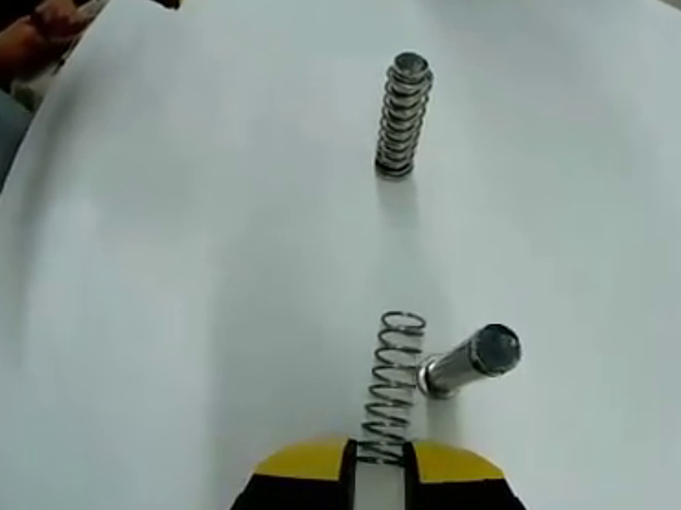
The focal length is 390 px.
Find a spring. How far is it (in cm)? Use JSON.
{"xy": [400, 337], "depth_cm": 13.8}
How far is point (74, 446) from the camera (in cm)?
11.2
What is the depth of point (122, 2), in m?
0.228
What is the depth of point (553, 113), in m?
0.189
